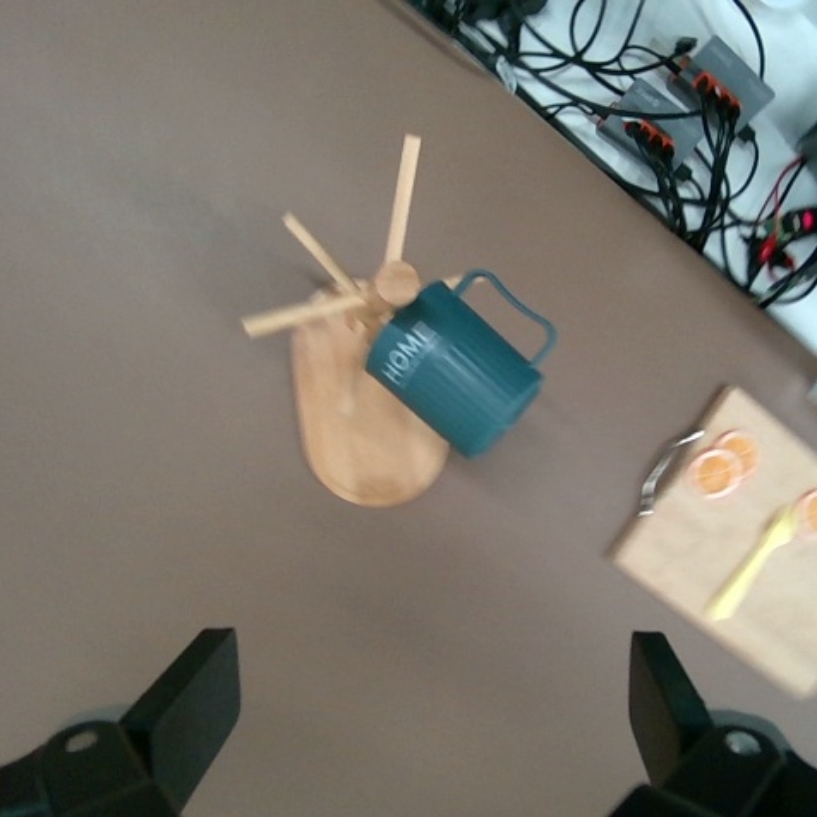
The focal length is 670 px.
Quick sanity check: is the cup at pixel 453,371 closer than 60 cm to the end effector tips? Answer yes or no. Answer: yes
